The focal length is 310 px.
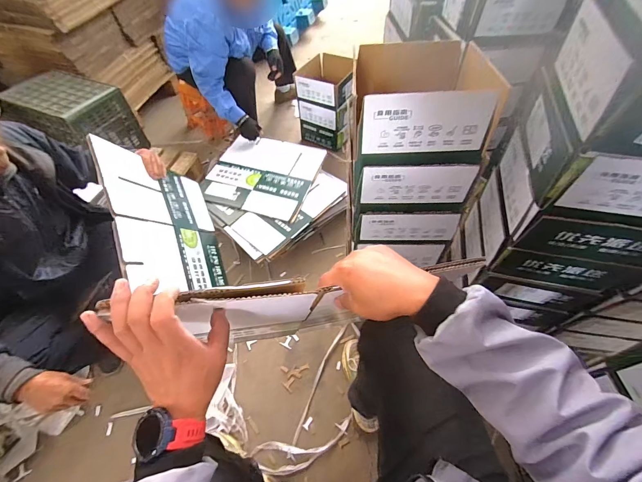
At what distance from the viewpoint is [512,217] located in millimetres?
672

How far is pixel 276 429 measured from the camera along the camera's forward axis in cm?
102.1

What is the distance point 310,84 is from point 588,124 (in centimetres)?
140.5

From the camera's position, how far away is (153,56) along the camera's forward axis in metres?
2.078

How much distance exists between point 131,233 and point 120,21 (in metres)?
1.765

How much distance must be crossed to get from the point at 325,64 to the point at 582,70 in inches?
61.84

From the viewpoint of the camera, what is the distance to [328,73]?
1.838 m

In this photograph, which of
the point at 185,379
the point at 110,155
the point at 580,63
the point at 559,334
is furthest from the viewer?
the point at 559,334

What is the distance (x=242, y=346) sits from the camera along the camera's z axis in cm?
116.3

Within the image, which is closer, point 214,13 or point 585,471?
point 585,471

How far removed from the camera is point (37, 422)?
102.0cm

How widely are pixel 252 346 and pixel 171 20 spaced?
1.549 m

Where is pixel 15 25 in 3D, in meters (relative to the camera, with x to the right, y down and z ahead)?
(-1.577, -1.112, 1.598)

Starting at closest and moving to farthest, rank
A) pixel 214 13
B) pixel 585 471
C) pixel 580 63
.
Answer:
pixel 585 471 → pixel 580 63 → pixel 214 13

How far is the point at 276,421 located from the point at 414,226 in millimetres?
791

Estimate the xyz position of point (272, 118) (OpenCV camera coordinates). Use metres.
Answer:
(-0.331, -0.845, 2.134)

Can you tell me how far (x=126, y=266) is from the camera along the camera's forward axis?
0.798 metres

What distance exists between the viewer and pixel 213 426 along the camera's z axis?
1014 mm

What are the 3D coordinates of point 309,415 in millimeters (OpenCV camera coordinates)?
(-40, 592, 1050)

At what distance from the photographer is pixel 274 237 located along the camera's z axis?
4.297 feet

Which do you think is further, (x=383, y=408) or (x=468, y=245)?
(x=468, y=245)

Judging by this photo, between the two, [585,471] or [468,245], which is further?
[468,245]

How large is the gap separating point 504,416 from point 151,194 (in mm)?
1057
